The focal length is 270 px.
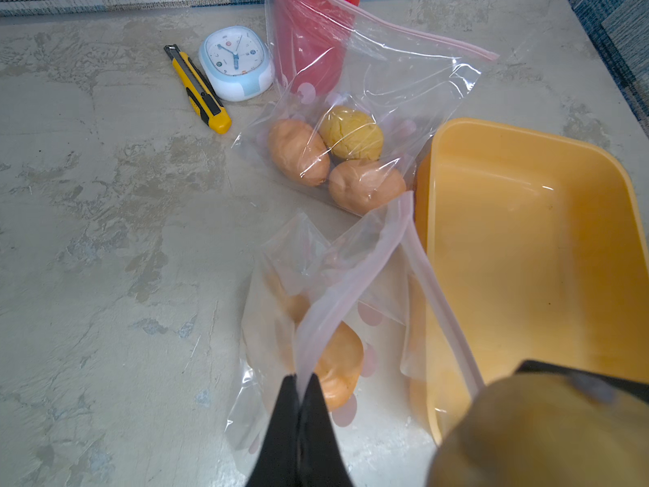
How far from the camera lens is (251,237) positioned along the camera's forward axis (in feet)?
1.108

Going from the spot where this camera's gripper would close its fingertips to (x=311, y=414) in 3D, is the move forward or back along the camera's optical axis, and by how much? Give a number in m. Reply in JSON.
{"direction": "back", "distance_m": 0.021}

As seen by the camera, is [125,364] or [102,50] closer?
[125,364]

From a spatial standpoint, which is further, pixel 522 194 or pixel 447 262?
pixel 522 194

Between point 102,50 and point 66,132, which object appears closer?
point 66,132

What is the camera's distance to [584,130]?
48.6 centimetres

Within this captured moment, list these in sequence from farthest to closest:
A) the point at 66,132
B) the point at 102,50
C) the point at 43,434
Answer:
1. the point at 102,50
2. the point at 66,132
3. the point at 43,434

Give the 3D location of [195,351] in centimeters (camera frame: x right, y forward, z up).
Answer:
(-14.6, 29.4, -11.2)

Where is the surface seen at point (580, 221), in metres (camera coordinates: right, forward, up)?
(0.346, 0.404, 0.028)

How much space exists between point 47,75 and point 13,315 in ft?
1.037

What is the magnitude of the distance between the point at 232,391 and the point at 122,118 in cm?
36.6

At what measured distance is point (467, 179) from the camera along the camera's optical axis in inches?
16.23

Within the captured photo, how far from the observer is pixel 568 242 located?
1.342ft

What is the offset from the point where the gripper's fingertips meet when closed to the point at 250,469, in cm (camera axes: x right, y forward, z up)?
(-6.7, 18.0, -16.8)

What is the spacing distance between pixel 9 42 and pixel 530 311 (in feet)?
2.648

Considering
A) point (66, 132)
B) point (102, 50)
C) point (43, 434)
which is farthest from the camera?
point (102, 50)

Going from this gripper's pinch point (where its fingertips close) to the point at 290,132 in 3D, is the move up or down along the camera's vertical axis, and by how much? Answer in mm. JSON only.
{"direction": "up", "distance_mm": 175}

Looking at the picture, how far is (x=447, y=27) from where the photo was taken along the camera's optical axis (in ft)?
1.651

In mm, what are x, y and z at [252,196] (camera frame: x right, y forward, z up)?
(-98, 352, 58)

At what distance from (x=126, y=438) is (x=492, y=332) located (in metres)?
0.425

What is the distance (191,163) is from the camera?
349mm

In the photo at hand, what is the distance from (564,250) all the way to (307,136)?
0.381 metres

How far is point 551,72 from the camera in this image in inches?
20.22

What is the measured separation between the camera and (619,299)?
34.4 centimetres

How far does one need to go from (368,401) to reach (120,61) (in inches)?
21.74

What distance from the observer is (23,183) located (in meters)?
0.303

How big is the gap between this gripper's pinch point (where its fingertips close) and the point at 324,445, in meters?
0.031
